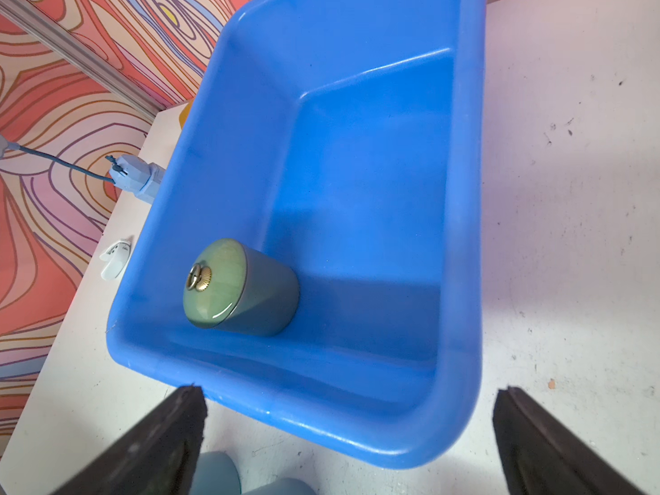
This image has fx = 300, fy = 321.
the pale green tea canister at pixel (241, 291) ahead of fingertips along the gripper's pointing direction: 152 millimetres
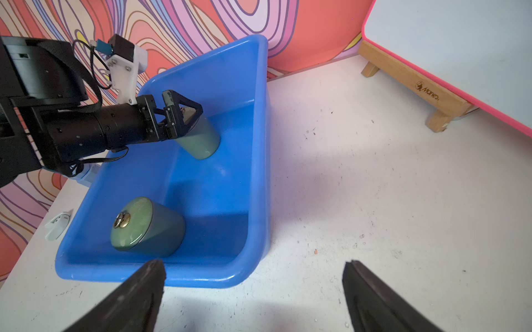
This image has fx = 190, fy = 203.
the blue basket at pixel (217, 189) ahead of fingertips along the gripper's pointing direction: 252 millimetres
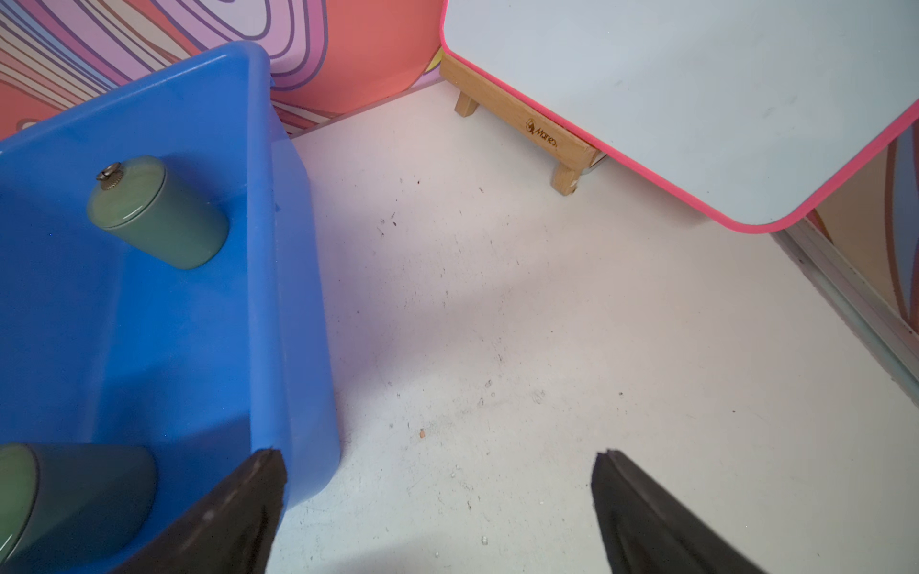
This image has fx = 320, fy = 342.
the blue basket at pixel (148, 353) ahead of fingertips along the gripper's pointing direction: 205 millimetres
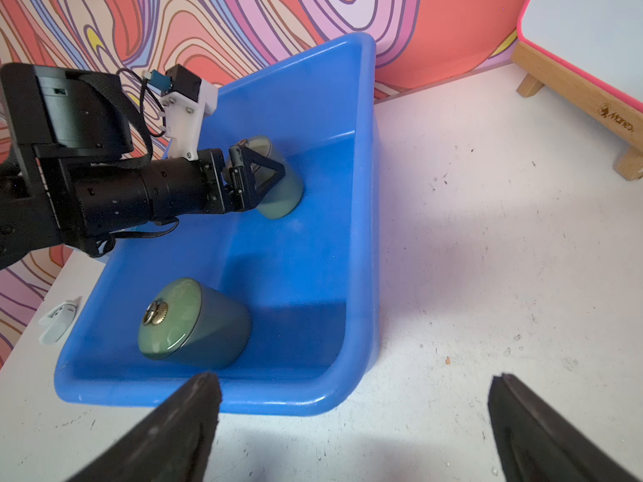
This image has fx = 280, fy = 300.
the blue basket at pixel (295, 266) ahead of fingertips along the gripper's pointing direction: 253 millimetres
